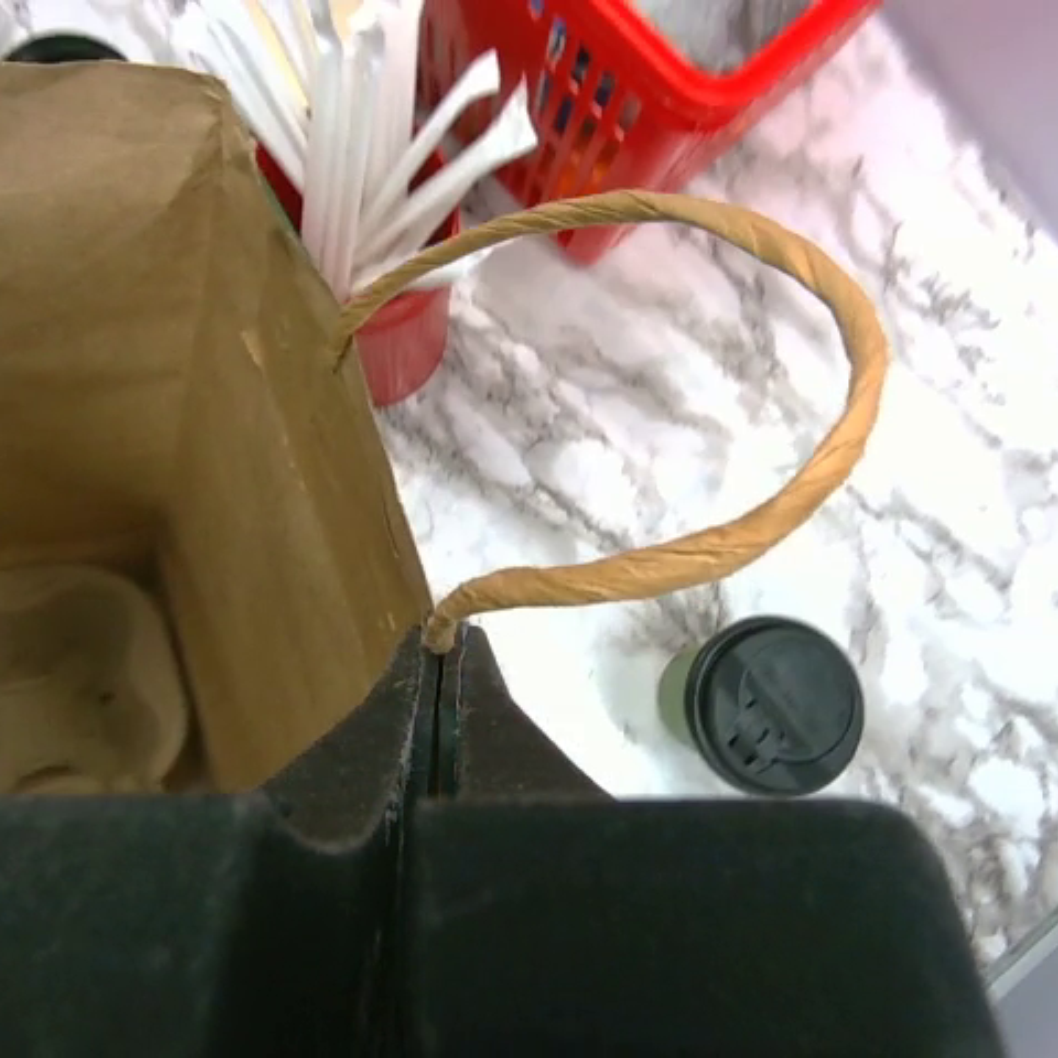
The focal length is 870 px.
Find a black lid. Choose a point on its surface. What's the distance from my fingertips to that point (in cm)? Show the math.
Where the fingertips would meet: at (448, 648), depth ≈ 14.9 cm
Black lid: at (774, 704), depth ≈ 41.9 cm
Ahead = object depth − fingertip depth = 41.9 − 14.9 = 27.0 cm
Right of the fingertips ≈ 14.7 cm
Down from the fingertips ≈ 6.3 cm
Total distance = √(ahead² + right² + down²) = √(27.0² + 14.7² + 6.3²) = 31.4 cm
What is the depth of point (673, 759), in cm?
52.7
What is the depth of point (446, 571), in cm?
52.9
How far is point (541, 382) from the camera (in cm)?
55.1
